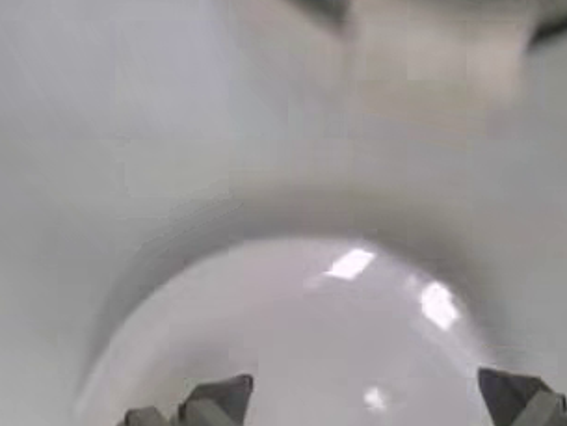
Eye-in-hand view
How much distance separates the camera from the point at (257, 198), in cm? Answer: 46.4 centimeters
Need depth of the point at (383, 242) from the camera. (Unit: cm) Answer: 46.3 centimeters
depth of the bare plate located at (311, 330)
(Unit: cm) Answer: 44.6 centimeters
